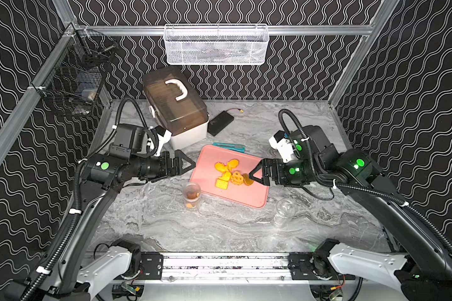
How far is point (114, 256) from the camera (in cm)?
59.8
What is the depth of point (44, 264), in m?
0.39
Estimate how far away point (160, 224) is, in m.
0.85
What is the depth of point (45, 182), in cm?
80.0
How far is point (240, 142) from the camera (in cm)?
107.0
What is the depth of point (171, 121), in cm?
87.3
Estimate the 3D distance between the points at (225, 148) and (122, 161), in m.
0.61
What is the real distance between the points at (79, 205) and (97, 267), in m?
0.20
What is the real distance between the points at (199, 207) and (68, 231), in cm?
53.1
